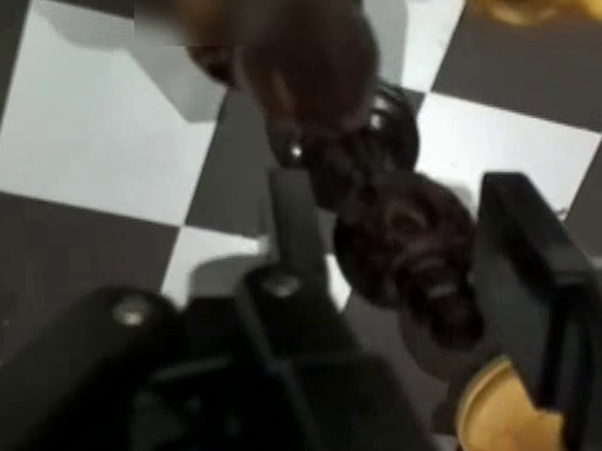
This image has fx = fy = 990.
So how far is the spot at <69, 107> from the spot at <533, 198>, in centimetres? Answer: ~8.6cm
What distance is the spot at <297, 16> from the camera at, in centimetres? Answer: That's 10.8cm.
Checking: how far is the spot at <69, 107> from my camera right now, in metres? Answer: Approximately 0.185m.
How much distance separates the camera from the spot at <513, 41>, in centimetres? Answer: The camera is 19.5cm from the spot at <513, 41>.
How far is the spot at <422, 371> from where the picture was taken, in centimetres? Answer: The depth is 23.0cm.
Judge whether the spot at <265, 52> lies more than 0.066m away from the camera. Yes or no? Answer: yes
